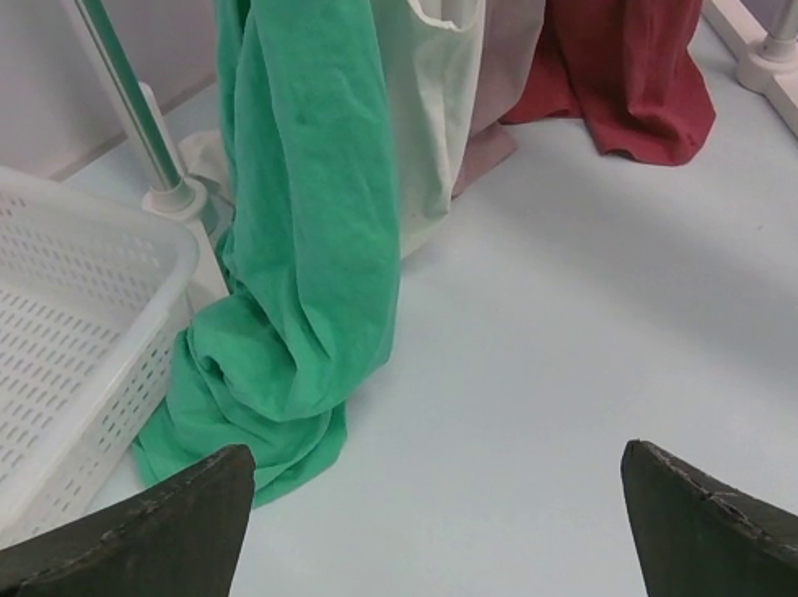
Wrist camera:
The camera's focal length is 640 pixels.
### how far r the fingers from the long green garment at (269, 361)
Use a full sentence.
The gap between the jaw tips and the long green garment at (269, 361) is about 277 mm.

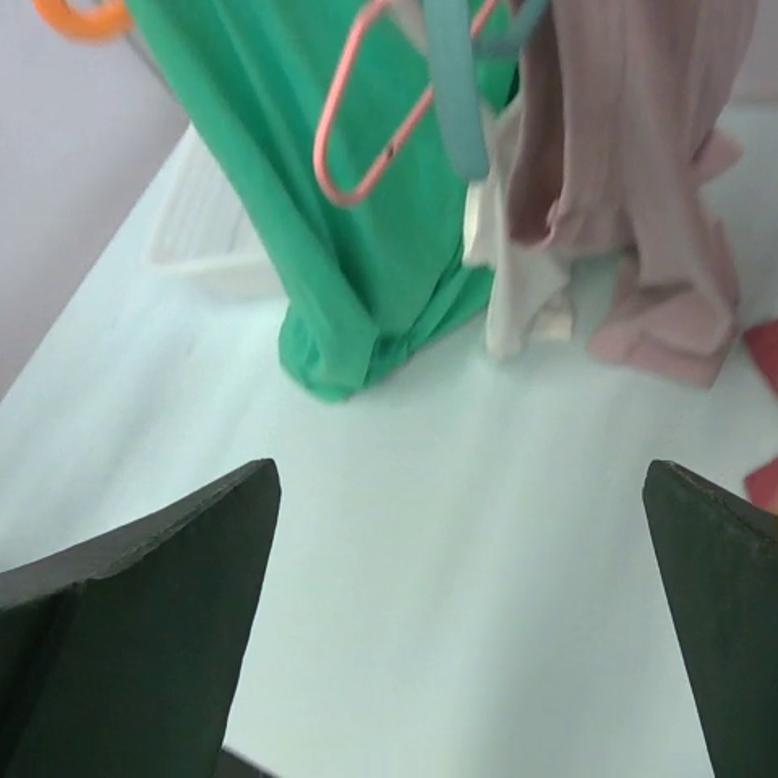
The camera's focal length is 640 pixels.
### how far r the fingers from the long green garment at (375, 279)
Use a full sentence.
The gap between the jaw tips and the long green garment at (375, 279) is about 330 mm.

